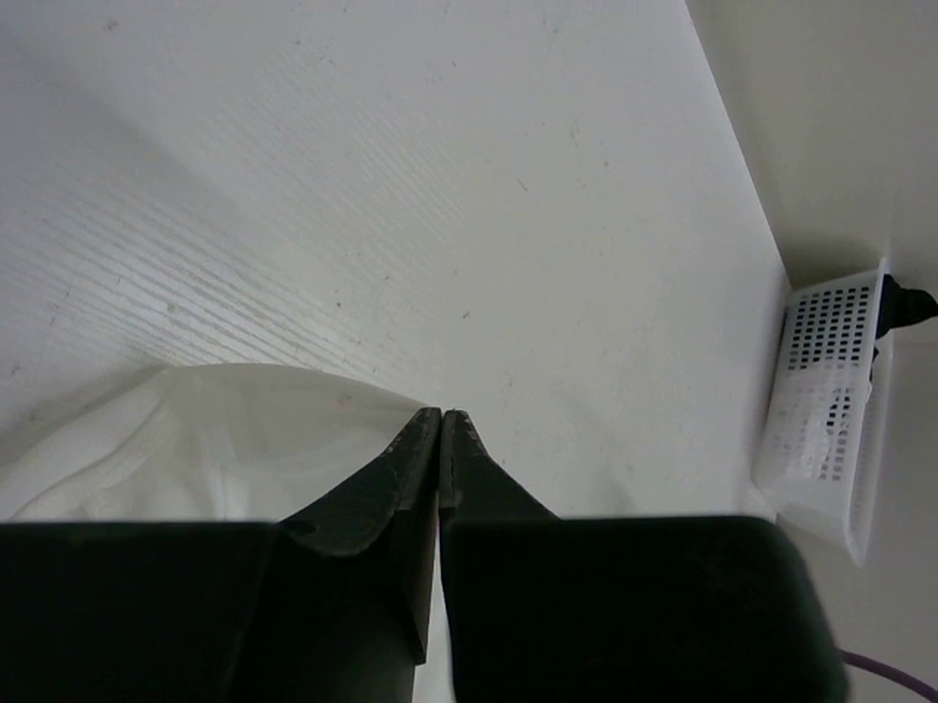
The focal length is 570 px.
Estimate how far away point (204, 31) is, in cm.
18.9
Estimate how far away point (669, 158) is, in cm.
46.3
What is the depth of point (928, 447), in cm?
78.6
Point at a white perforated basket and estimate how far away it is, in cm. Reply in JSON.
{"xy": [825, 425], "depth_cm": 64.8}
